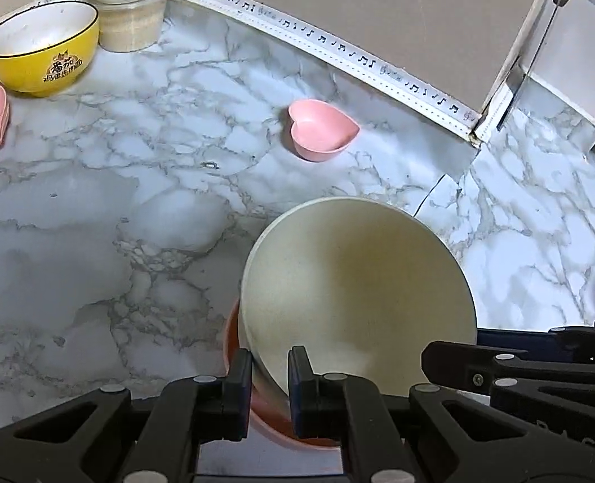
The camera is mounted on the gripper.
Looking at this photo, what's the depth of the spot at pixel (x=342, y=330)? Roughly is fine. Don't use digits.
two hundred nine millimetres
the depth at the spot at pixel (x=302, y=266)? Roughly is fine. Don't use digits.
two hundred millimetres
Report the depth value at the spot at pixel (x=504, y=246). Roughly is fine. Don't use digits.
three hundred sixty-six millimetres
How far from the camera would you say the spot at pixel (x=332, y=290) is? Roughly is fine. Don't use digits.
two hundred nine millimetres
What is the distance between the spot at pixel (x=566, y=222) and the spot at pixel (x=342, y=330), measured point to point? Roughly is fine. Don't use digits.
three hundred fifty-two millimetres
Are the camera and the spot at pixel (x=566, y=222) separated by more than 600 millimetres? Return a boolean.
false
Depth to the spot at pixel (x=157, y=229), please. Roughly is fine. Don't use digits.
three hundred ten millimetres
Tell me how far into the scene the spot at pixel (x=374, y=350) sits, measured from the camera. Roughly is fine. Don't use digits.
two hundred eight millimetres
